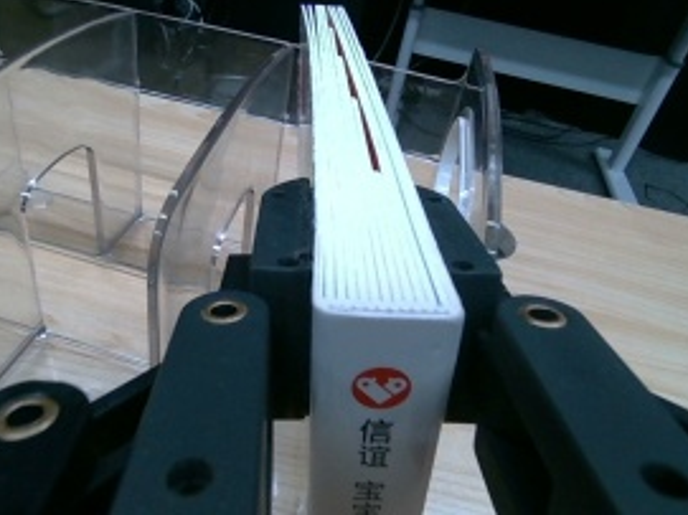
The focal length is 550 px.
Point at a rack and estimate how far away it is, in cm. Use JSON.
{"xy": [21, 199], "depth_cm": 21.5}
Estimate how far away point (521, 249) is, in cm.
35.1
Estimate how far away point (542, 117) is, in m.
2.022
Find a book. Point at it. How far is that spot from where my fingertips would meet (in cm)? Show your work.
Where the fingertips would meet: pixel (349, 252), depth ≈ 11.2 cm
Book: pixel (366, 199), depth ≈ 9.3 cm
Forward = object depth - fingertip depth = 9.3 - 11.2 = -1.9 cm
Right of the fingertips ≈ 0.1 cm
Down from the fingertips ≈ -1.0 cm
Total distance = √(forward² + right² + down²) = √((-1.9)² + 0.1² + (-1.0)²) = 2.1 cm
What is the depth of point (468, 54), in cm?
167.0
